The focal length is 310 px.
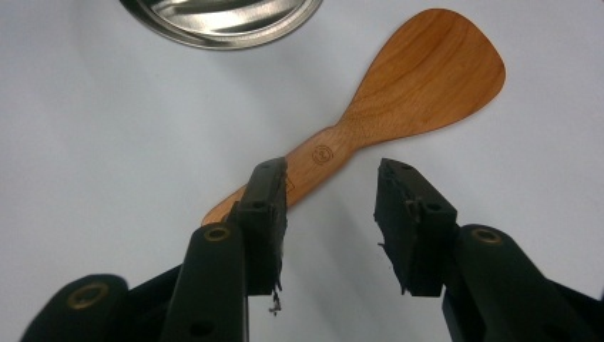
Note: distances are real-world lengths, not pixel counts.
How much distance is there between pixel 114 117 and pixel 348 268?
6.18 inches

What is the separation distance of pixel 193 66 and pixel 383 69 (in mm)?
119

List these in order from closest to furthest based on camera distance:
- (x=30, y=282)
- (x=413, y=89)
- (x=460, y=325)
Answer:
(x=460, y=325) < (x=30, y=282) < (x=413, y=89)

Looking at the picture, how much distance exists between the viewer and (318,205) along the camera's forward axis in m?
0.178

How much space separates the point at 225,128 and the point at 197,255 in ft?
0.413

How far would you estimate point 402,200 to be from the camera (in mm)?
82

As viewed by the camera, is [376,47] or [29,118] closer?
[29,118]

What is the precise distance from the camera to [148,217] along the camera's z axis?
165 millimetres

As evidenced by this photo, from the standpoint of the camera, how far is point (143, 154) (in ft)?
0.564

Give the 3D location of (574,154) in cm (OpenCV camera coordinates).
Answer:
(18.6, -1.1, 20.9)

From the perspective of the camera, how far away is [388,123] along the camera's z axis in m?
0.190

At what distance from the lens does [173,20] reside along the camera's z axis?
0.631 ft

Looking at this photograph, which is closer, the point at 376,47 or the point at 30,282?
the point at 30,282

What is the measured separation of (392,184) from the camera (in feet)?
0.297

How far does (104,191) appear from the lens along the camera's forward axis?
16.5cm

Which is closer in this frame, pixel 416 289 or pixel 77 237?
pixel 416 289

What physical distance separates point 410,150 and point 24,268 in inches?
8.58

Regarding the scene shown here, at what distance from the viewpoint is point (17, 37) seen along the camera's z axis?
7.04 inches

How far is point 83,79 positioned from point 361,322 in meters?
0.209

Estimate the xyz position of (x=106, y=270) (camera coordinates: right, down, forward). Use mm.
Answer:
(-99, 51, 156)

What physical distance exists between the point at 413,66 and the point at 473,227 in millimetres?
156

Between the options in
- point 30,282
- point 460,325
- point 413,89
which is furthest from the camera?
point 413,89

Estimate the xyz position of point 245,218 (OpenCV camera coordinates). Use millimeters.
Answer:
(-14, 12, 76)
